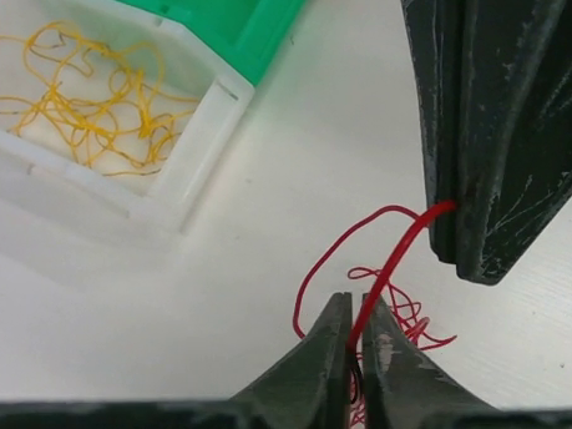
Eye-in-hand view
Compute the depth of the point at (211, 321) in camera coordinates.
The z-distance from the camera to the point at (211, 321) is 37.4 centimeters.

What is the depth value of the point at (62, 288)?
Relative to the camera, the point at (62, 288) sits at a depth of 40.3 centimeters.

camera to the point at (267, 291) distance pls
The point at (267, 291) appears at a camera distance of 37.4 centimeters.

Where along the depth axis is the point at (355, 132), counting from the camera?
The depth of the point at (355, 132) is 40.1 centimeters.

